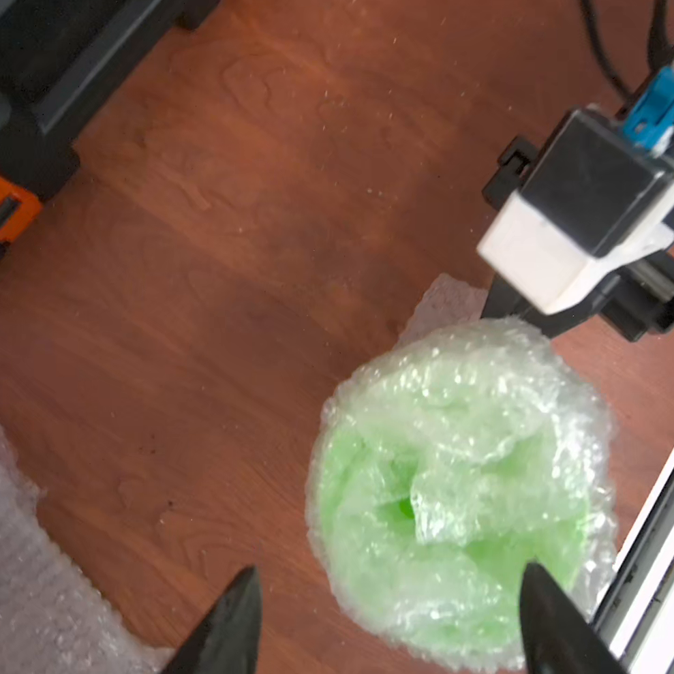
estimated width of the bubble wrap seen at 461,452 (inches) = 4
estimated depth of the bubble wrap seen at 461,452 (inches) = 6
